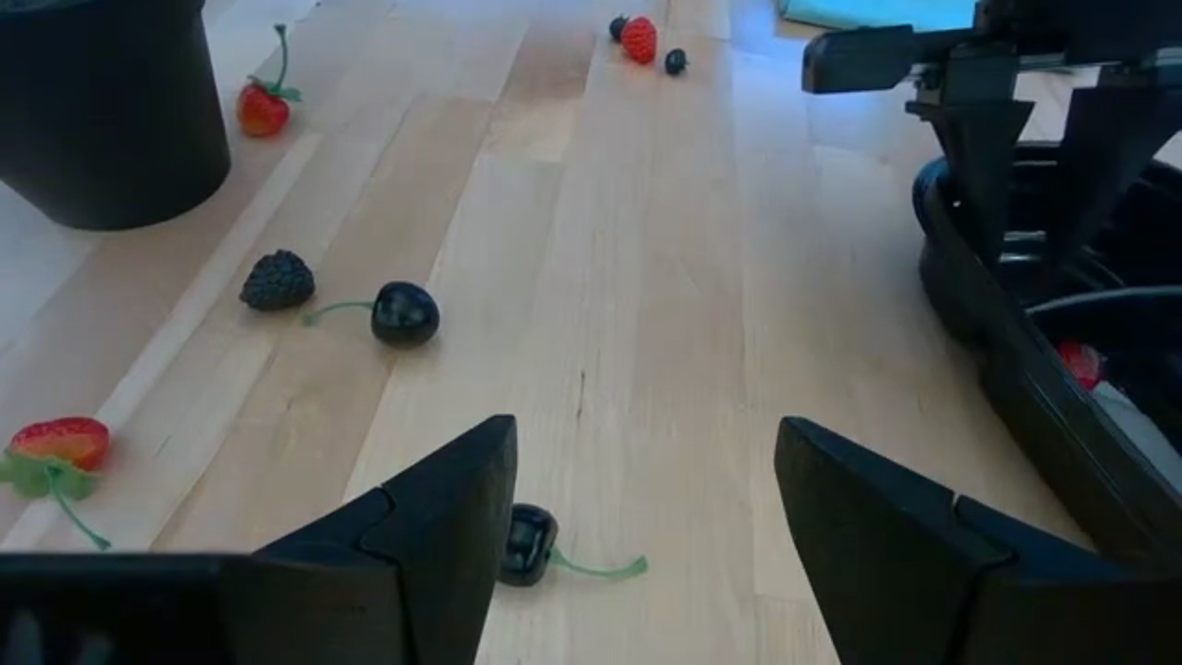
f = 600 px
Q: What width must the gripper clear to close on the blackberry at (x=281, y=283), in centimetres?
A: 2.6 centimetres
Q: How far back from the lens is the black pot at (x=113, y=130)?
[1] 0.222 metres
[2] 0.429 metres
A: 1
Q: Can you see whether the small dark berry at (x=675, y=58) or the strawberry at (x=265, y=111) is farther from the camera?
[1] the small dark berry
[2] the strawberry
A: 1
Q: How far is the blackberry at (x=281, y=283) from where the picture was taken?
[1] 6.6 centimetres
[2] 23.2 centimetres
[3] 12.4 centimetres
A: 2
